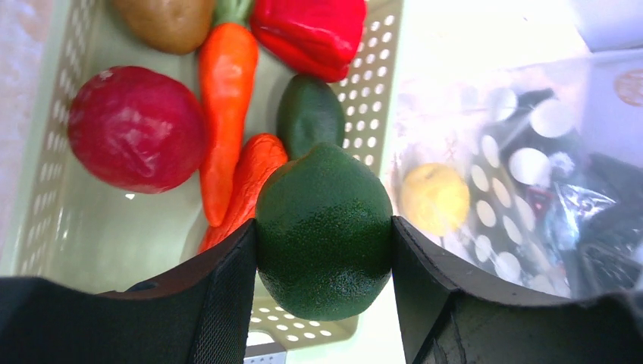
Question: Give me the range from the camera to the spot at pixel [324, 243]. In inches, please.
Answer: 4.7 inches.

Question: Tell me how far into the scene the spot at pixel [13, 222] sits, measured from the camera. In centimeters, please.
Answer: 13.6 centimeters.

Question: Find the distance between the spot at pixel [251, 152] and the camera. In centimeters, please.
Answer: 24.7 centimeters.

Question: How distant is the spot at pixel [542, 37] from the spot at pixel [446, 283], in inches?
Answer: 27.6 inches.

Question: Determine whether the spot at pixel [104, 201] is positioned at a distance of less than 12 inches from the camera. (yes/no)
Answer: Yes.

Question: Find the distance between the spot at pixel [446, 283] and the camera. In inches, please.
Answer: 3.0 inches.

